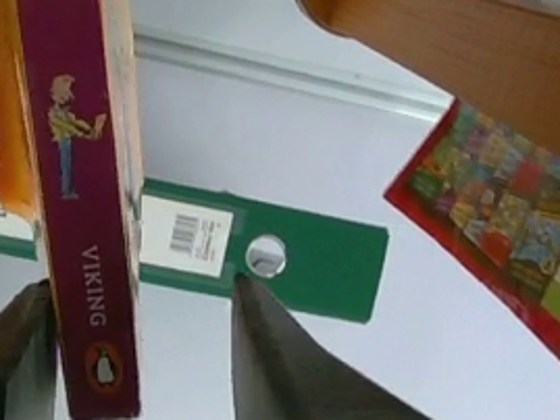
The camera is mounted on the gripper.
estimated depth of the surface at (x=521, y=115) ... 146 millimeters
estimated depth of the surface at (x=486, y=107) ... 158 millimeters
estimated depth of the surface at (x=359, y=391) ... 95 millimeters
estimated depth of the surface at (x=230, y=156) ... 905 millimeters
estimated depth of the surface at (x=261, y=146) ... 915 millimeters
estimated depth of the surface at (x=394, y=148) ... 956 millimeters
